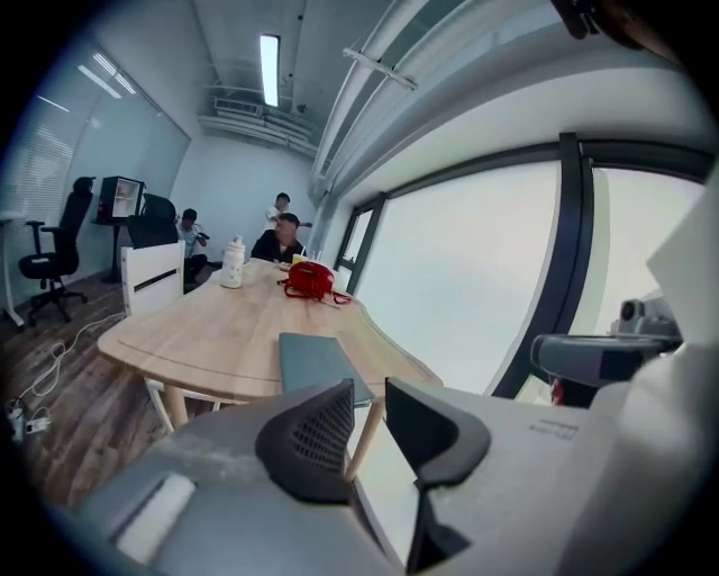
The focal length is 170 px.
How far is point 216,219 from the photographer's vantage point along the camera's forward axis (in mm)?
2470

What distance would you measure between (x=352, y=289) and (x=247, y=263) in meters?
1.119

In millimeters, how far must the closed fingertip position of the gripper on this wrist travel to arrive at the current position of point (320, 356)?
281

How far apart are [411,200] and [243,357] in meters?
1.532

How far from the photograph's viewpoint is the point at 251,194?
2.596 metres

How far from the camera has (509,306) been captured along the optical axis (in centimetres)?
55.6

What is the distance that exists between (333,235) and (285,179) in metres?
1.700

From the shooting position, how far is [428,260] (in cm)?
103.8

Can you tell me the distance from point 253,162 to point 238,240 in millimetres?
3367

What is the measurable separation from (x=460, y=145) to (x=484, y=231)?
49.8 cm

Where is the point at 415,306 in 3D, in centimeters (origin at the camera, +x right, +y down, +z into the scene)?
(33.6, 9.3, 106.4)

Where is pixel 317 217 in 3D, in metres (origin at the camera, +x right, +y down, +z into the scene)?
(-0.832, -1.360, 2.895)

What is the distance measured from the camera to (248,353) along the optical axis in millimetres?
289

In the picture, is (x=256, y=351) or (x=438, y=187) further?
(x=438, y=187)

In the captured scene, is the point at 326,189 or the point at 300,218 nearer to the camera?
the point at 326,189

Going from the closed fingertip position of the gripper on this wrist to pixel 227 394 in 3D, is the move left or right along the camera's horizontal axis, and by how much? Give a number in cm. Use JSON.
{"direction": "left", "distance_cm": 20.9}

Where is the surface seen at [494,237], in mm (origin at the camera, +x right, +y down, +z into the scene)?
(617, -254, 658)

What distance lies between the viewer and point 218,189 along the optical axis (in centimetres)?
231.1

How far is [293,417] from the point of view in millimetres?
58

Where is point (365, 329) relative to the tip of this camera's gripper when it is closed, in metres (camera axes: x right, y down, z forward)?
(0.002, 0.089, 0.535)

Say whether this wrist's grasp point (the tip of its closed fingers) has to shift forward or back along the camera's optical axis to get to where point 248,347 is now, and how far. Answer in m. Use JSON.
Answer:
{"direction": "forward", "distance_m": 0.198}

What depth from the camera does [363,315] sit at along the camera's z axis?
0.797 meters

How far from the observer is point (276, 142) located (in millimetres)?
2325

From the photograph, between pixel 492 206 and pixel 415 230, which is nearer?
pixel 492 206

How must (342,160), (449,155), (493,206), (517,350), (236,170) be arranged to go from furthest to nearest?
(236,170)
(342,160)
(449,155)
(493,206)
(517,350)

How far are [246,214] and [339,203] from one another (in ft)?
6.163

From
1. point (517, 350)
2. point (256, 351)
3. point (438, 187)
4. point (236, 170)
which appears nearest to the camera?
point (256, 351)
